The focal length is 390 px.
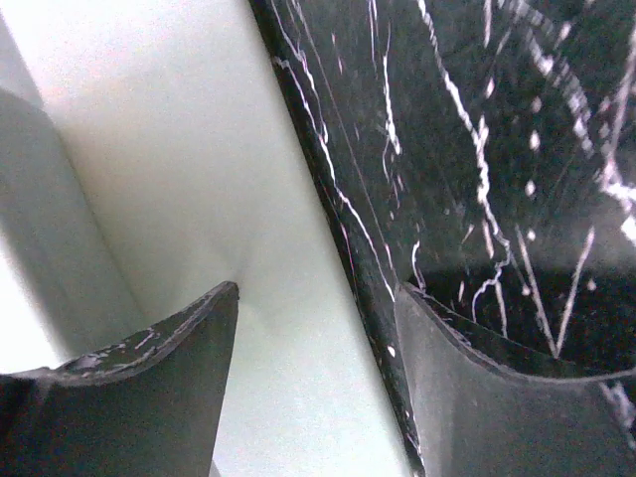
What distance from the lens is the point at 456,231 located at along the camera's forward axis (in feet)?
0.361

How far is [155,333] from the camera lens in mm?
94

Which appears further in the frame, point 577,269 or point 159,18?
point 159,18

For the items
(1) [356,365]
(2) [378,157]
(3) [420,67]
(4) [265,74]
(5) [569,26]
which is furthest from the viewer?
(1) [356,365]

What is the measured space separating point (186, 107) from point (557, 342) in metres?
0.143

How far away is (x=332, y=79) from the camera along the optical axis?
5.37 inches

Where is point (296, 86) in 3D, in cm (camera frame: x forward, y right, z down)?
(16.3, -1.1, -6.5)

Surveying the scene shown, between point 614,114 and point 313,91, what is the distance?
0.358ft

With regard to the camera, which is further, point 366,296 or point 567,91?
point 366,296

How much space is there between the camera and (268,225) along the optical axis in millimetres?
161

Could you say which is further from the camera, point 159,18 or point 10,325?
point 159,18

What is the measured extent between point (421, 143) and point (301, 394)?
4.85 inches

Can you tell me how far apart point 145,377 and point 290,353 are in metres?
0.104

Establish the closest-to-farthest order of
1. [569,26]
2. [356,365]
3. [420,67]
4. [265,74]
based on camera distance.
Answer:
[569,26] < [420,67] < [265,74] < [356,365]

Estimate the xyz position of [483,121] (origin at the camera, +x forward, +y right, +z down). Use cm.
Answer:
(8.8, 3.7, -2.7)

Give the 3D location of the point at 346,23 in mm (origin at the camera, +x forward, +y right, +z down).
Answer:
(117, 7, -67)

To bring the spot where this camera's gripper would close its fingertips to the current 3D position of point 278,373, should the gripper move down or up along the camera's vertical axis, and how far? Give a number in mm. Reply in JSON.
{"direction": "down", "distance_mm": 38}

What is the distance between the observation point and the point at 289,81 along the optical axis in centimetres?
16.7

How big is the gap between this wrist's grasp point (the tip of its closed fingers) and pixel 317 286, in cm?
2.1

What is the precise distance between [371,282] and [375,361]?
1.67 inches

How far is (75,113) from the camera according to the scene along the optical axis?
0.461 feet

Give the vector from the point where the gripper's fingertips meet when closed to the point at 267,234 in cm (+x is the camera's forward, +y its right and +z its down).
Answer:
(1.2, -2.1, -2.3)

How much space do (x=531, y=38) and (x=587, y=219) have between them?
0.118 ft

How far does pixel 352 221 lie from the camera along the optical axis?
0.546 feet

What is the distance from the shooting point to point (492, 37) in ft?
0.255

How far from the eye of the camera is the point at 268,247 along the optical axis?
0.531ft

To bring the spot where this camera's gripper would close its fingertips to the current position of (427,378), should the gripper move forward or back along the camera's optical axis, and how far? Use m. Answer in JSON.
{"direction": "back", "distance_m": 0.045}
